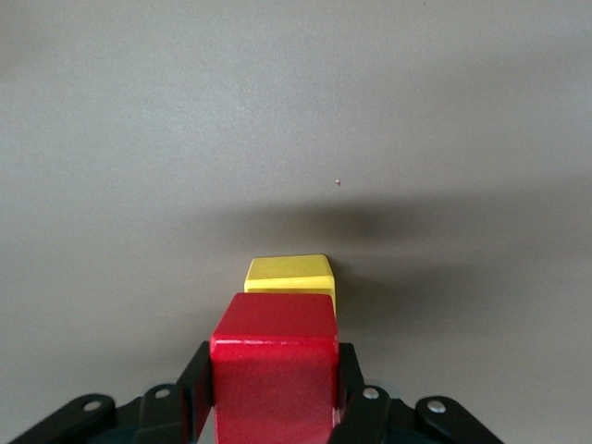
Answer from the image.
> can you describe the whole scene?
a black gripper reaches in from the bottom of the view with a shiny red block between its fingers, and a yellow block sits right behind the red one. the background is a plain grey surface with soft dark shadows to the right of the blocks and a tiny reddish speck above them.
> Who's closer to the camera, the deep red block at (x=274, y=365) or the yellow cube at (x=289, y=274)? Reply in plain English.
Looking at the deep red block at (x=274, y=365) and the yellow cube at (x=289, y=274), the camera sits closer to the deep red block.
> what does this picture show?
a red block between black gripper fingers, with a yellow block just beyond it against a plain grey surface.
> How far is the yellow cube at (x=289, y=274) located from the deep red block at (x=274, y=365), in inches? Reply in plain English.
Taking depth into account, the yellow cube at (x=289, y=274) and the deep red block at (x=274, y=365) are 3.0 inches apart.
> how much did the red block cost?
i can't tell what it cost from a photo.
